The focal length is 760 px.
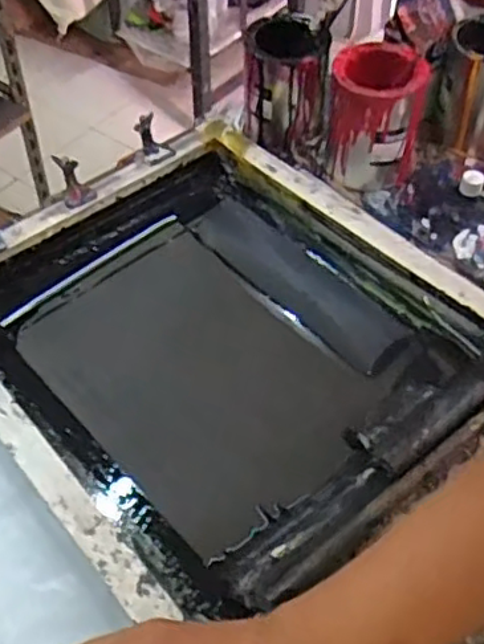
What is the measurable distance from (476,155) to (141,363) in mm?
527

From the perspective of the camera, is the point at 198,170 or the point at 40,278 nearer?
the point at 40,278

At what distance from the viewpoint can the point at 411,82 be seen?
0.873 metres

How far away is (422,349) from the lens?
2.503ft

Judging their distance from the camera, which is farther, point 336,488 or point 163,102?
point 163,102

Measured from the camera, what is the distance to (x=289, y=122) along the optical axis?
1.000 m

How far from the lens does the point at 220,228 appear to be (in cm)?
92.5

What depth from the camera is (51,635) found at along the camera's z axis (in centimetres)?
64.9

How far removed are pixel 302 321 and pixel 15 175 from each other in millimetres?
1738

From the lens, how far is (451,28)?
918 millimetres

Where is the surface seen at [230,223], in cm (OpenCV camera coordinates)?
(-1.4, -12.0, 92.6)

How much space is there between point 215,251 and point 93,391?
0.232m

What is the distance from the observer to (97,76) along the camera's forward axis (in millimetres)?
2377

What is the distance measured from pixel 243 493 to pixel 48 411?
0.704ft

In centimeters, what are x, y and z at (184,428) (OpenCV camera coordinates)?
(-5.5, 10.3, 73.8)

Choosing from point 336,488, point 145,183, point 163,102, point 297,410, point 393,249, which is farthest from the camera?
point 163,102

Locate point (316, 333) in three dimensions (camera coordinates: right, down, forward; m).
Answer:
(0.078, 0.012, 0.798)

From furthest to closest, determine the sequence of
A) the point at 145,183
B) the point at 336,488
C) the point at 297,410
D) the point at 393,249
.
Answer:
1. the point at 145,183
2. the point at 393,249
3. the point at 297,410
4. the point at 336,488

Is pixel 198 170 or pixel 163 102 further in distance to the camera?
pixel 163 102

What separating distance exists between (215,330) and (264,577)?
305mm

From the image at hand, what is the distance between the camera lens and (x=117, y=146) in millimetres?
2480

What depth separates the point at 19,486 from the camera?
0.736 meters
